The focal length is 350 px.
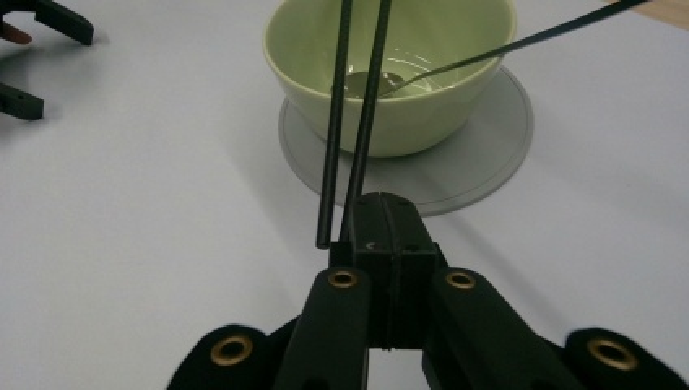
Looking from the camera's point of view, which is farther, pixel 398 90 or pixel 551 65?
pixel 551 65

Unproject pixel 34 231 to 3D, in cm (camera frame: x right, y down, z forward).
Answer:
(-18.5, 2.2, 20.9)

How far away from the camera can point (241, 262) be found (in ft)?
0.608

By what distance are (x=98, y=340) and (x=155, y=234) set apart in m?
0.058

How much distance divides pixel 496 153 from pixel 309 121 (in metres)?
0.108

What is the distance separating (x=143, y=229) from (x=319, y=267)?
10.7 cm

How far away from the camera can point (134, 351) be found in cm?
16.5

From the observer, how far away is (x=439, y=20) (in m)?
0.211

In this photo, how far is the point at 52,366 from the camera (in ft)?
0.541

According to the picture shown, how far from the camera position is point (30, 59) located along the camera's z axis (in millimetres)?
320

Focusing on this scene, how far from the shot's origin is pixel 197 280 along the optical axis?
0.597 feet

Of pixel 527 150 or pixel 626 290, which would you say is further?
pixel 527 150

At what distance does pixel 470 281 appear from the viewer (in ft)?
0.229

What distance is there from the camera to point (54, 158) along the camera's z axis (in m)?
0.243

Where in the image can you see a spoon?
(382, 80)

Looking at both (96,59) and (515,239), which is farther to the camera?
(96,59)

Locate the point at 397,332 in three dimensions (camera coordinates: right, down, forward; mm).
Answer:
(12, 30, 77)

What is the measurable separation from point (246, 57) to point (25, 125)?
0.175m
